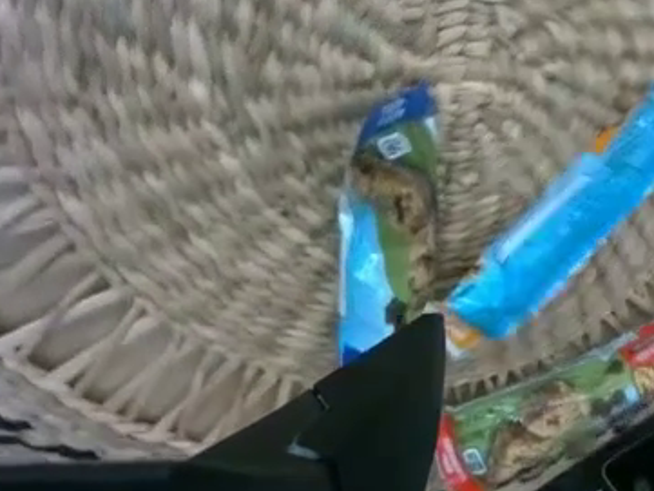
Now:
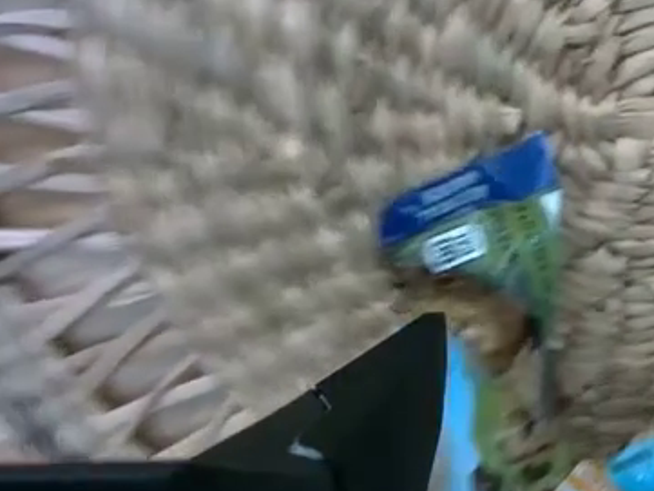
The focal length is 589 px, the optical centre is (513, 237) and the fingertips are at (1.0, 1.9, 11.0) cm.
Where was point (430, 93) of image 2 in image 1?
[307, 50]
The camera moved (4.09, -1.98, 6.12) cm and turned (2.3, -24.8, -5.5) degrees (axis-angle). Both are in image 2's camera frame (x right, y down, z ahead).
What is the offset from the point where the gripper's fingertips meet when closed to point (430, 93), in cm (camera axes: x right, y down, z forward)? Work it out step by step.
Match in image 1: (307, 50)
Lens distortion: small
With the camera's turn undone = (307, 50) rotated by (-2.3, 24.8, 5.5) degrees = (587, 78)
Shift in x = 587 - 430 = 157 px
Pixels from centre = 587 - 513 = 74 px
Depth = (focal length * move right - pixels from centre * move ahead) / shift = (589 * 4.09 - 74 * 6.12) / 157 = (2409.01 - 452.88) / 157 = 1956.13 / 157 = 12.5 cm
Right of the camera = (x - centre x) * depth / focal length = (430 - 513) * 12.5 / 589 = -1.8 cm
Down from the camera = (y - centre y) * depth / focal length = (93 - 237) * 12.5 / 589 = -3.1 cm
Offset = (right, down, depth) - fingertips = (-1.8, -3.1, 12.5) - (1.0, 1.9, 11.0) = (-2.8, -5.0, 1.5) cm
Is that point where the fingertips would close? no
